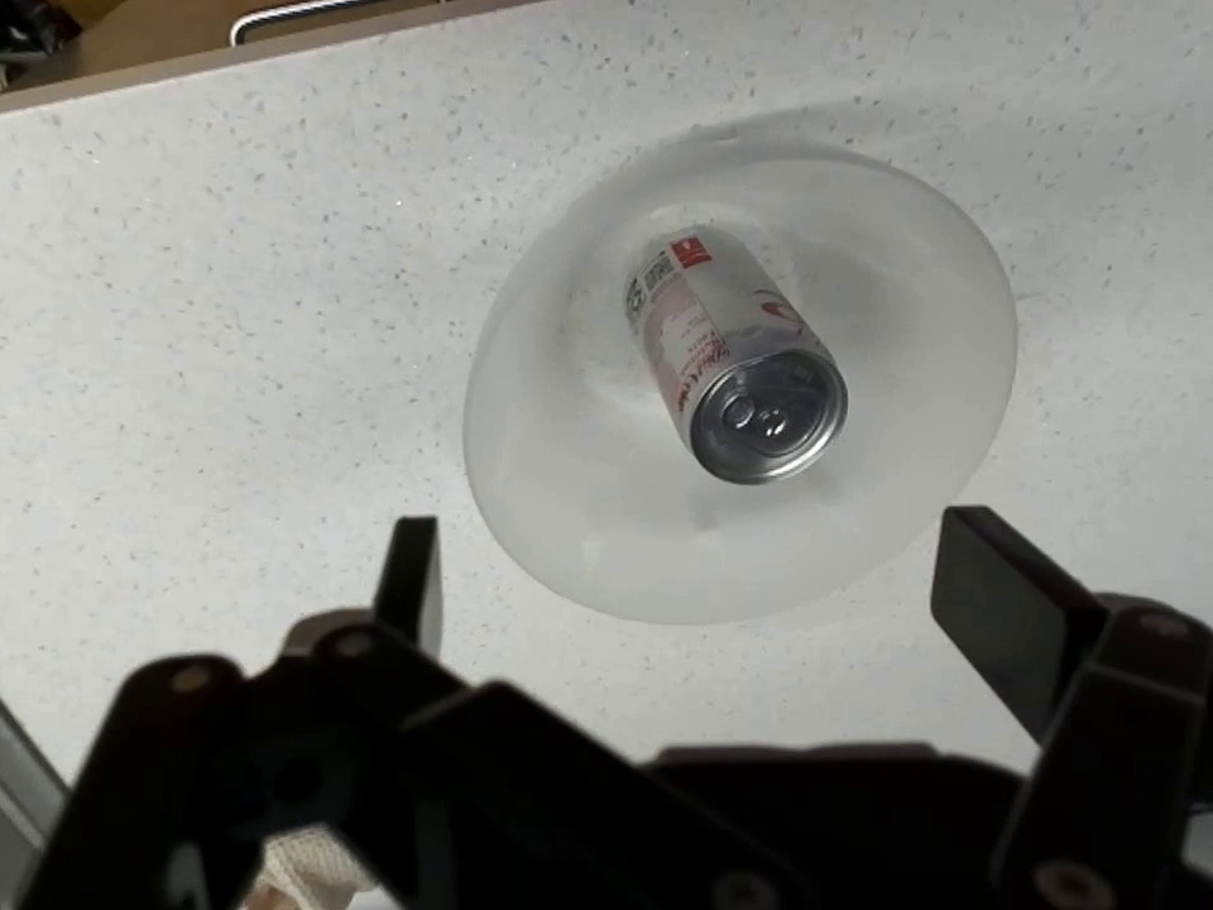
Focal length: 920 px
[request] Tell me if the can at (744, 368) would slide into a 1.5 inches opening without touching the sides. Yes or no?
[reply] No
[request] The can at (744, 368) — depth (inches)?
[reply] 11.6
